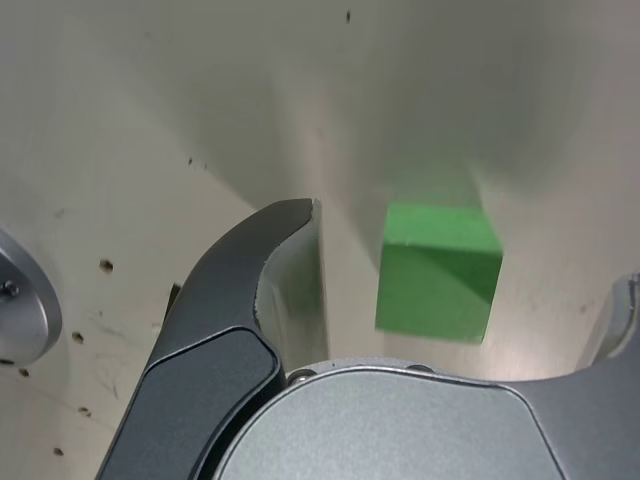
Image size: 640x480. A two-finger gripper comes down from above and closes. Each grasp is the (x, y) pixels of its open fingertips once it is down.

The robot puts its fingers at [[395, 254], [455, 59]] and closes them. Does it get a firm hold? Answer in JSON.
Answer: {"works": false, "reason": "finger_hits_object"}

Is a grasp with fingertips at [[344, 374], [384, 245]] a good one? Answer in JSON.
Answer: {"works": false, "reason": "finger_hits_object"}

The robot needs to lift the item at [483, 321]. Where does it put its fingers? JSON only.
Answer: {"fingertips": [[357, 251], [509, 266]]}

